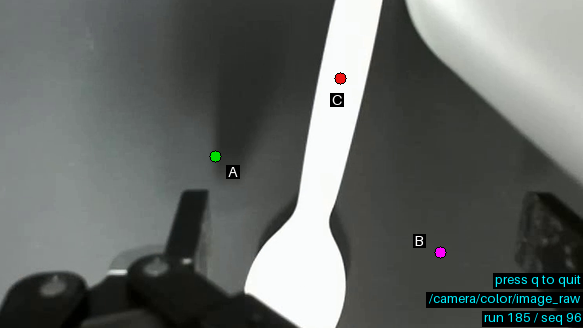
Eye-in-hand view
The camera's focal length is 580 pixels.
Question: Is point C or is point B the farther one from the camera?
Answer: point B

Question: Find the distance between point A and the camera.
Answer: 17.6 cm

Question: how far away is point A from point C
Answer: 4.4 cm

